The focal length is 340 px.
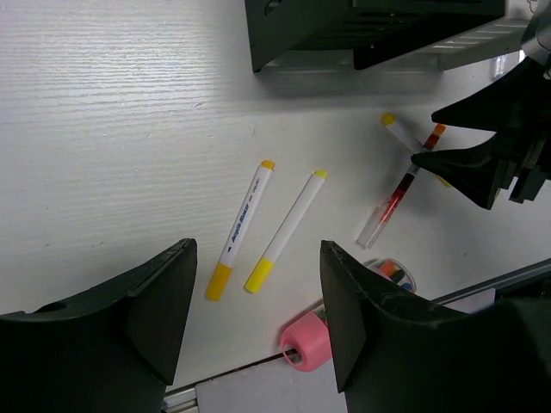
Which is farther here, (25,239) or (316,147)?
(316,147)

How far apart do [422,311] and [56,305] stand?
81 mm

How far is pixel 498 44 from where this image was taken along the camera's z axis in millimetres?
284

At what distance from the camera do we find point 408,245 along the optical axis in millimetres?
360

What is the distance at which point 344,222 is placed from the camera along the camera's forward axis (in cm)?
32.3

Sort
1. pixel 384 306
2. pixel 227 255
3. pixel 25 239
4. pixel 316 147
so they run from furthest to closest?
pixel 316 147, pixel 227 255, pixel 25 239, pixel 384 306

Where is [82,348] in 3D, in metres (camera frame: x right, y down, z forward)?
(-0.034, 0.025, 0.061)

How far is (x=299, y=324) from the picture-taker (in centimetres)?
29.4

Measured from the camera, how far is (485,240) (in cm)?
41.2

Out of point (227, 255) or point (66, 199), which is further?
point (227, 255)

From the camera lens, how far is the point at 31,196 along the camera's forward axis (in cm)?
22.1

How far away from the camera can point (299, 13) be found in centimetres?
19.2

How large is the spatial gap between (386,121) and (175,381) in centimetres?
30.1

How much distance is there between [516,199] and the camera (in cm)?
26.3

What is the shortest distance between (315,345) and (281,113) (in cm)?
19.6

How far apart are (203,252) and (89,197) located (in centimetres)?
9.2

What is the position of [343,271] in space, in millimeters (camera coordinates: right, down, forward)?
(23, 19, 102)
